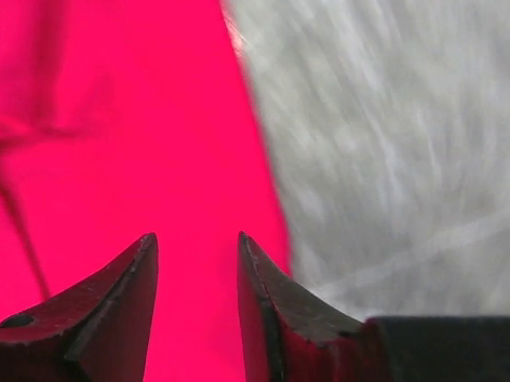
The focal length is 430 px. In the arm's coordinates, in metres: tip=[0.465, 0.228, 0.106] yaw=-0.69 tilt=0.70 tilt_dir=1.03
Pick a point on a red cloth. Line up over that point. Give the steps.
Red cloth: pixel (54, 112)
Going straight down, the gripper lands at: (222, 197)
Offset right in the image ≈ -0.094 m
Offset up in the image ≈ 0.046 m
Image right, in the arm's axes = (cos(yaw), sin(yaw)) = (cos(-0.69), sin(-0.69)) = (0.771, -0.637)
Image up, in the arm's axes = (-sin(yaw), cos(yaw)) = (0.637, 0.771)
Move = offset right · image right + offset up · image up = -0.094 · (0.771, -0.637) + 0.046 · (0.637, 0.771) = (-0.043, 0.095) m
Goal = tip + move = (0.465, 0.228) + (-0.043, 0.095) = (0.422, 0.323) m
Distance to move = √((-0.043)² + 0.095²) = 0.104 m
Already lined up (within 0.02 m)? 0.104 ≥ 0.02, so no
